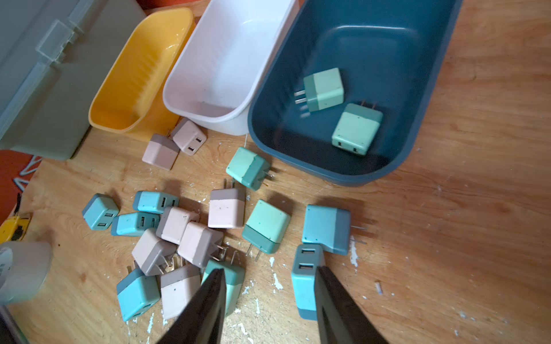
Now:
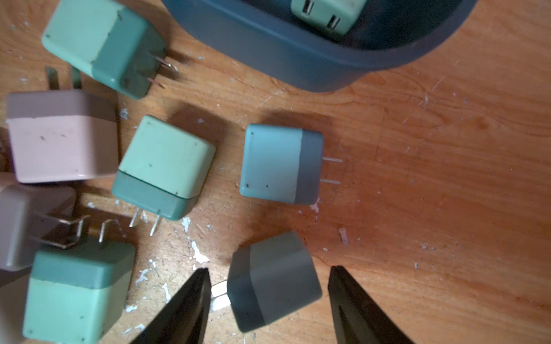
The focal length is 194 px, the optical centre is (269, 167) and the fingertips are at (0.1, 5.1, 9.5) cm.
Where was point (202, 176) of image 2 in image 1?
[282, 232]
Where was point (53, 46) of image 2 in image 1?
[229, 171]
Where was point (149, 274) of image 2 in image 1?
[249, 290]
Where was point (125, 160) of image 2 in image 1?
[249, 220]
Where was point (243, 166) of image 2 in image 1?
[303, 227]
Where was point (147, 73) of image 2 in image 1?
[261, 179]
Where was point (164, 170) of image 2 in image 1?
[265, 226]
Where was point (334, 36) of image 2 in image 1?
[359, 155]
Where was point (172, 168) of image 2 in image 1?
[269, 225]
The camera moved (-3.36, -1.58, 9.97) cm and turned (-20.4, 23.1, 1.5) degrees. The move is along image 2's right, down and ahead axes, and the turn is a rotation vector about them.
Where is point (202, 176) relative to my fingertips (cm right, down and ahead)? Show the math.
Same point in image 1: (282, 232)
Lens distortion: small, but non-square pixels can throw off triangulation
Depth ~ 11.8 cm
Right of the camera = (x - centre x) * depth / focal length = (202 - 269) * 11.8 / 194 = -4.1 cm
Down from the camera = (y - centre y) * depth / focal length = (176 - 167) * 11.8 / 194 = 0.5 cm
Offset = (right, down, depth) - fingertips = (-4.1, 0.5, 11.8) - (0.1, 5.1, 9.5) = (-4.2, -4.6, 2.3) cm
Between the fingers? no
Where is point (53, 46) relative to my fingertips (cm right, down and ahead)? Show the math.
Same point in image 1: (229, 171)
Lens distortion: small
With the camera's turn undone = (229, 171) rotated by (20.4, -23.1, -1.5) degrees = (126, 94)
Parallax in x = 126 - 53 = 73 px
Pixels from centre = 126 - 269 = -143 px
Depth = (focal length * move right - pixels from centre * move ahead) / parallax = (194 * (-3.36) - (-143) * 9.97) / 73 = (-651.84 - (-1425.71)) / 73 = 773.87 / 73 = 10.6 cm
Right of the camera ~ -11.9 cm
Down from the camera ~ -6.2 cm
Offset = (right, down, depth) - fingertips = (-11.9, -6.2, 10.6) - (0.1, 5.1, 9.5) = (-12.0, -11.3, 1.1) cm
Between the fingers? no
